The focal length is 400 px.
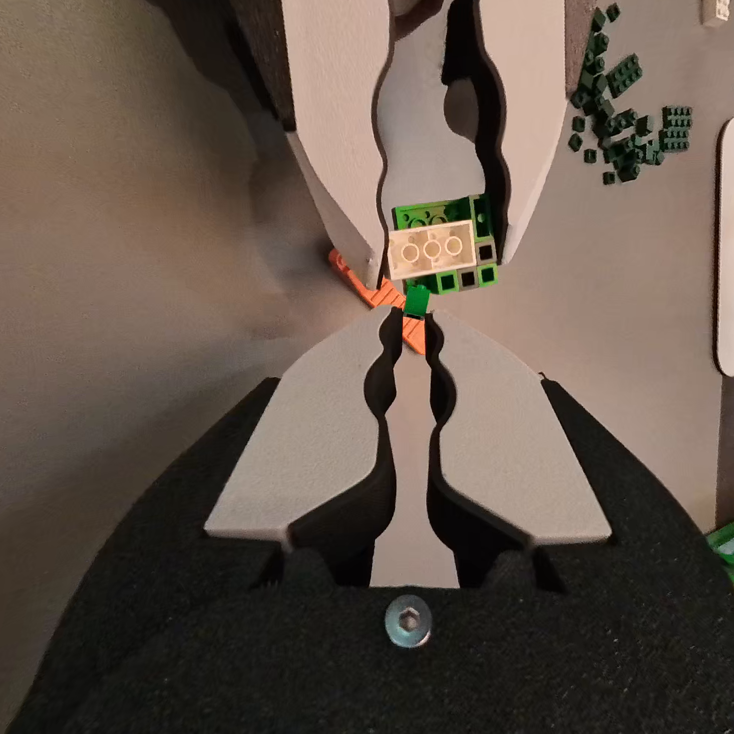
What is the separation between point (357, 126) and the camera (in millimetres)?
108

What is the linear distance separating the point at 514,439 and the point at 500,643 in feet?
0.122

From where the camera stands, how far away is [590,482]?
6.9 cm

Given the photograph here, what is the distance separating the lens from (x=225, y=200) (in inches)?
6.69

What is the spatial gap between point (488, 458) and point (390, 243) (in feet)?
0.275

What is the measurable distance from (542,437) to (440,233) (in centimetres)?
8.4

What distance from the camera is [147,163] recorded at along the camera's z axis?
0.159 metres

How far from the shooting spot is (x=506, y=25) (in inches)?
3.97

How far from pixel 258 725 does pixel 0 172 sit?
0.180m

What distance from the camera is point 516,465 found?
0.073 meters

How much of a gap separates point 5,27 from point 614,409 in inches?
14.34

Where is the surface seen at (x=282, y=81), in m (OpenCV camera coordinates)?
(-0.021, -0.072, 0.101)

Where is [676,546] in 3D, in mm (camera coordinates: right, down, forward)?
(48, 27, 58)

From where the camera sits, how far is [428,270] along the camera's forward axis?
137 mm

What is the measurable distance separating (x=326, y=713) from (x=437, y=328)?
8.5 cm

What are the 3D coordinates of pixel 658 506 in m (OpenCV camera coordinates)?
(0.049, 0.023, 0.064)

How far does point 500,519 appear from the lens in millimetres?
65

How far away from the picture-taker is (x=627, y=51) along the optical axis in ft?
0.790
